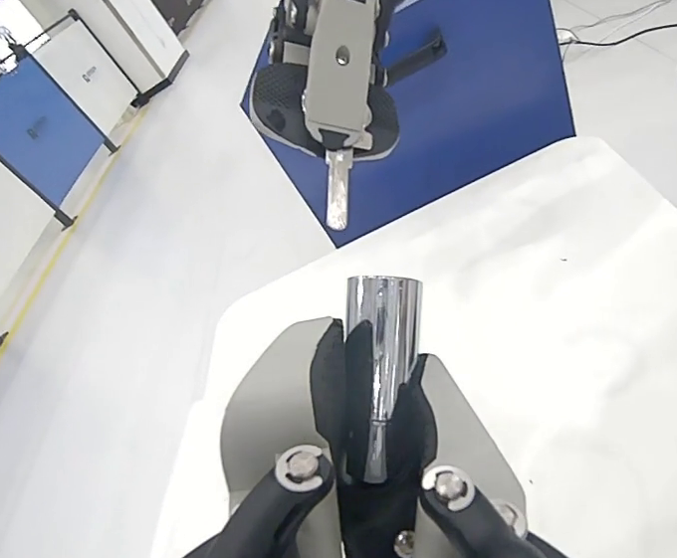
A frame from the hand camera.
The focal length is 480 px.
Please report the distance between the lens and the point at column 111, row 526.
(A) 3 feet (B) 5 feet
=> (B)
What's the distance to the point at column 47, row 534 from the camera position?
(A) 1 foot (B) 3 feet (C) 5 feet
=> (C)
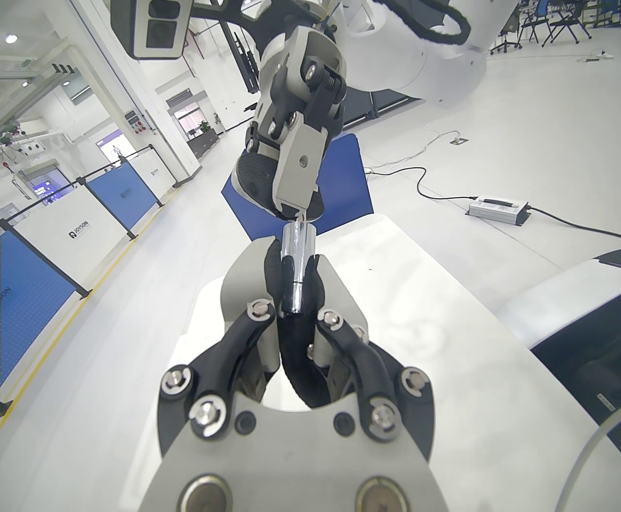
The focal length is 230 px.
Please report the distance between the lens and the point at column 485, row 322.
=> 1 foot.
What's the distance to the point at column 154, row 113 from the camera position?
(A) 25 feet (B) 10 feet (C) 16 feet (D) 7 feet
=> (C)
